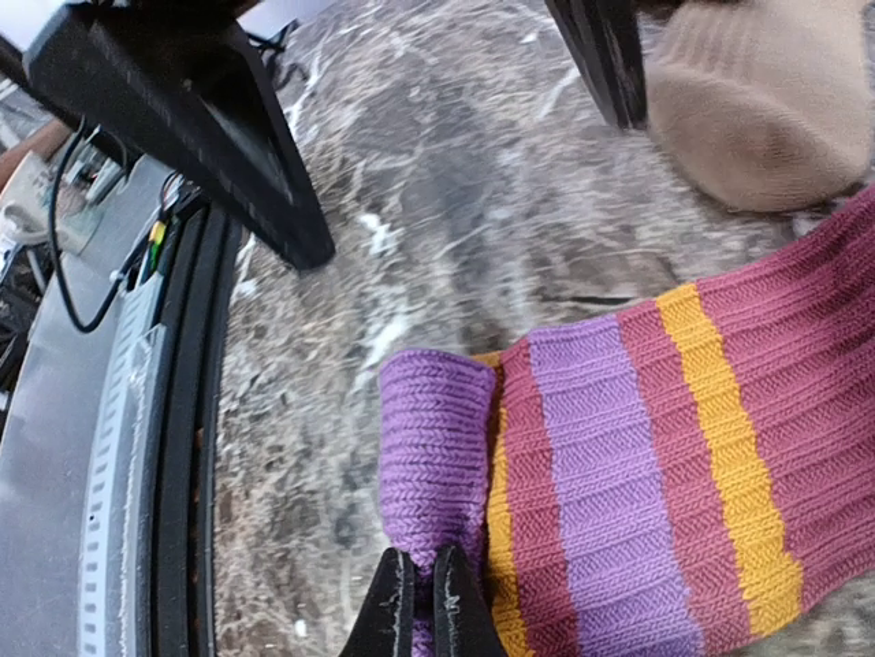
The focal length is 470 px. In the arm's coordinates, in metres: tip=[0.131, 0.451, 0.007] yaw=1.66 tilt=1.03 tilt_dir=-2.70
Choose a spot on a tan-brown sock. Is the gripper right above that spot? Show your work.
Tan-brown sock: pixel (766, 103)
Spot straight below the gripper: (445, 566)
Offset right in the image ~ 0.103 m
Offset up in the image ~ 0.092 m
Image right, in the arm's axes = (cos(yaw), sin(yaw)) = (cos(1.66), sin(1.66)) = (-0.089, 0.996)
Image up, in the arm's axes = (-sin(yaw), cos(yaw)) = (-0.996, -0.089)
Move = offset right * image right + offset up * image up = 0.103 * (-0.089, 0.996) + 0.092 * (-0.996, -0.089) = (-0.101, 0.094) m
Target = tip + move = (0.131, 0.451) + (-0.101, 0.094) = (0.030, 0.545) m
Length of the move = sqrt((-0.101)**2 + 0.094**2) = 0.138 m
Lined up (within 0.02 m)? 0.138 >= 0.02, so no
